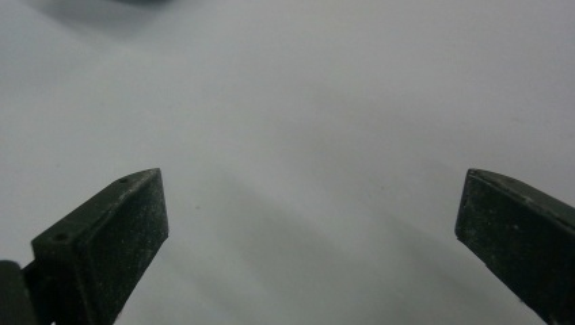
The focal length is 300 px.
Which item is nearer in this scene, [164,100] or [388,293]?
[388,293]

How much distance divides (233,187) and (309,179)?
3.3 centimetres

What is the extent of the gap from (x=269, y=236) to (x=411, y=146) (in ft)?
0.240

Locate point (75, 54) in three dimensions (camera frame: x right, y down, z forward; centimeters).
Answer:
(-13.9, -7.1, 19.2)

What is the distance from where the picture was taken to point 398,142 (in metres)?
0.132

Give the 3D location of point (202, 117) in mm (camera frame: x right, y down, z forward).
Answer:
(-43, -23, 152)

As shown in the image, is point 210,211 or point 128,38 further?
point 128,38

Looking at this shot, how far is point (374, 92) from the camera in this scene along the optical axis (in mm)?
148

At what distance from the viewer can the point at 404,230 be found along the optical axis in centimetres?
11.2

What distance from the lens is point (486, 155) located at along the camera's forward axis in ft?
0.408

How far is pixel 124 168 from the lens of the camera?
0.140 meters

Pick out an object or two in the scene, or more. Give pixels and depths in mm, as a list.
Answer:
- plain white sheet (305, 102): 150 mm

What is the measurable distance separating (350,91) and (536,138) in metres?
0.083

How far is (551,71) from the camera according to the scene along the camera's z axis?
145 mm

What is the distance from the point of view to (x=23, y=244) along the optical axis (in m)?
0.125

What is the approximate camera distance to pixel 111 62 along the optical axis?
184 mm

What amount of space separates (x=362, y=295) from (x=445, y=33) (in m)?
0.150

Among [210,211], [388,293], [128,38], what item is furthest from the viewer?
[128,38]
